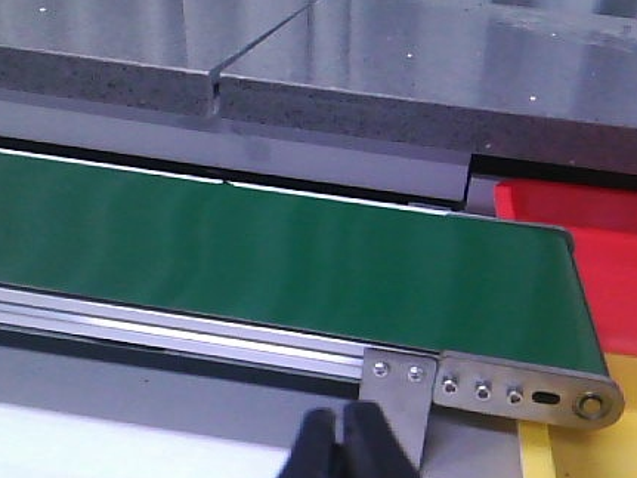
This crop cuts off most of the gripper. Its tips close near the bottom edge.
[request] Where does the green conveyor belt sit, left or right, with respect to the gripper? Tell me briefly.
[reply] From what I can see, left.
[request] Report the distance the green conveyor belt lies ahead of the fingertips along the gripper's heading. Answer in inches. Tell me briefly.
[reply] About 10.6 inches along the axis.
